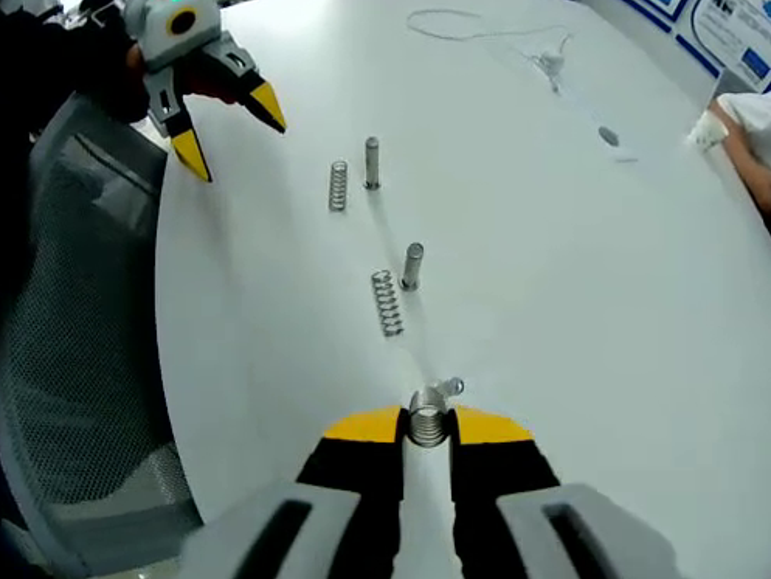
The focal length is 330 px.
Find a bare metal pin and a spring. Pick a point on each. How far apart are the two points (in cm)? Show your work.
Bare metal pin: at (414, 252), depth: about 21.9 cm
Spring: at (387, 301), depth: about 25.9 cm
Gap across the image: about 4.6 cm
Depth gap = 25.9 - 21.9 = 4.0 cm
Straight-line distance = sqrt(gap across the image^2 + depth gap^2) = sqrt(4.6^2 + 4.0^2) = 6.1 cm
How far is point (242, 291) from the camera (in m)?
0.244
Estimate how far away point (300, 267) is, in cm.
26.2
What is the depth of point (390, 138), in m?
0.342
